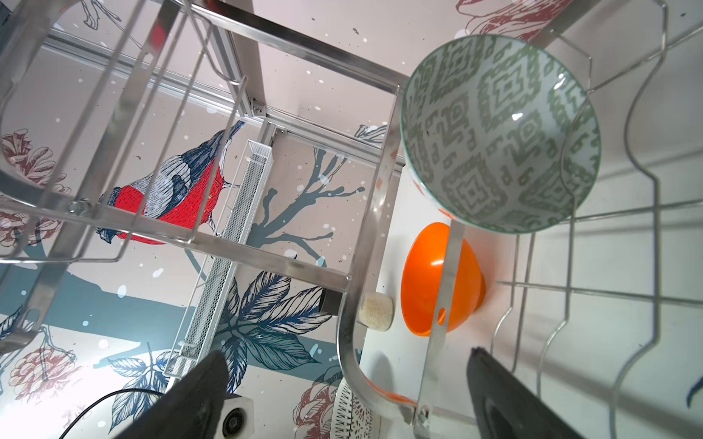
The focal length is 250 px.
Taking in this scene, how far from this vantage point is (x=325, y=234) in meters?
0.655

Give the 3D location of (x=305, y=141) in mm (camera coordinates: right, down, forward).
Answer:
(-121, -195, 671)

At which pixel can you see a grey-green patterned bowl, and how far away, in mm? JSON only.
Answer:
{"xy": [496, 133], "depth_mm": 192}

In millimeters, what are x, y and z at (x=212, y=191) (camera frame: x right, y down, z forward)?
(-338, -63, 613)

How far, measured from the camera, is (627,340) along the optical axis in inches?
5.81

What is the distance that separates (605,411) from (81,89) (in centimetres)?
96.6

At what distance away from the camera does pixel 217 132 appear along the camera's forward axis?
629mm

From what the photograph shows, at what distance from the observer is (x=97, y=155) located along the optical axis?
15.7 centimetres

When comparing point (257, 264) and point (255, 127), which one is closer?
point (257, 264)

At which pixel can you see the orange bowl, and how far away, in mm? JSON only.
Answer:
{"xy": [429, 279], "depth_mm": 314}

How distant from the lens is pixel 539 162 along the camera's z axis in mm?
175

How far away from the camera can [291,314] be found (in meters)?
0.615

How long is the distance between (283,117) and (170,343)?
21.74 inches

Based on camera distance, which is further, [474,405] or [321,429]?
[321,429]

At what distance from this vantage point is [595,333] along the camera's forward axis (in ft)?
0.535

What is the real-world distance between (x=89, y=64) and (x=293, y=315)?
0.738 metres

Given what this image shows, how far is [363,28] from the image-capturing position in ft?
1.231

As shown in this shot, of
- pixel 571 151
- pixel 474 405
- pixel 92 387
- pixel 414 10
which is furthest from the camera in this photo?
pixel 92 387

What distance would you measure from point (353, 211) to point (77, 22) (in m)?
0.716
